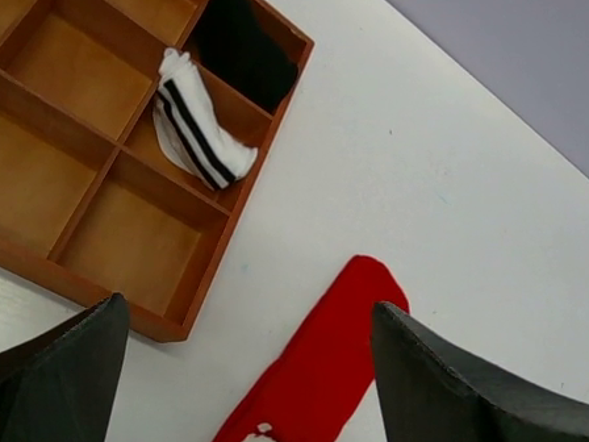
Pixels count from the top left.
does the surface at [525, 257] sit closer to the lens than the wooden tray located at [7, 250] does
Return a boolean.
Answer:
False
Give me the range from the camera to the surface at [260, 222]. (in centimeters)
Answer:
41.1 cm
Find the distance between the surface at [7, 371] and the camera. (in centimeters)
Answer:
8.6 cm
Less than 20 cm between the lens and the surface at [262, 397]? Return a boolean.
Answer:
False
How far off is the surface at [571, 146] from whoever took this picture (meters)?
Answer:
0.678 m
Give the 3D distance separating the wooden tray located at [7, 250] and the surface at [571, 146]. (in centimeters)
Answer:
66.2 cm
